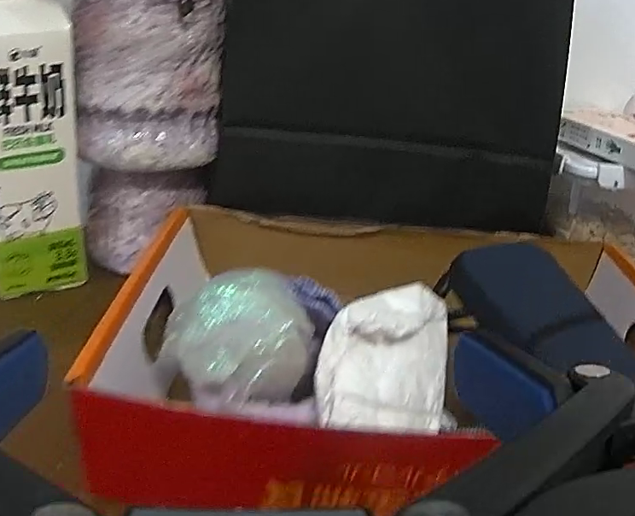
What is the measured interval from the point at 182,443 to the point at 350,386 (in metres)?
0.080

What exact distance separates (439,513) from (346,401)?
21.8 cm

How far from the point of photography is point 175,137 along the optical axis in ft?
1.446

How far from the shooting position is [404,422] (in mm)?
292

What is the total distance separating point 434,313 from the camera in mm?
333

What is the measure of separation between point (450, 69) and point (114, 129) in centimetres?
24.4

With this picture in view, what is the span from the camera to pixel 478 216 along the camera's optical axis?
1.551 feet

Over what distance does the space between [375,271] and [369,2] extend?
19.3 cm

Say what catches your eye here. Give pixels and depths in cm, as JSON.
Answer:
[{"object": "milk carton", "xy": [24, 138], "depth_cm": 39.8}, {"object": "open box", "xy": [119, 307], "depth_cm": 31.1}, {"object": "crumpled white pouch", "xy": [384, 360], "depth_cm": 30.4}, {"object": "iridescent wrapped ball", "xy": [243, 325], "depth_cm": 27.3}]

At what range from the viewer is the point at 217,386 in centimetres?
26.9

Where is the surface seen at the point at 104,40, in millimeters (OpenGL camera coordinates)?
(-147, 149, -405)

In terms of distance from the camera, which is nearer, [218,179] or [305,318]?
[305,318]

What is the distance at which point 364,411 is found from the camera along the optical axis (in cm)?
28.4

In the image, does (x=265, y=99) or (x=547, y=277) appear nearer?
(x=547, y=277)

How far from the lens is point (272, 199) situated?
472 mm

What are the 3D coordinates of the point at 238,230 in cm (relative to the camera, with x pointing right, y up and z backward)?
(-5.7, 2.0, -45.7)

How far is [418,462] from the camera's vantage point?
0.257 metres

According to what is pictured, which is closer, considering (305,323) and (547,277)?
(305,323)
